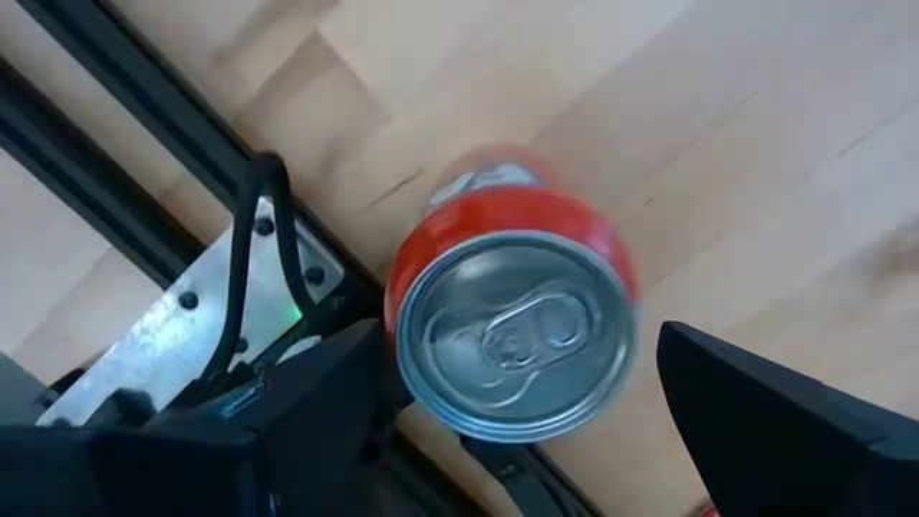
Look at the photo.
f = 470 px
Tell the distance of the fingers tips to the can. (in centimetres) Estimated at 1.8 cm.
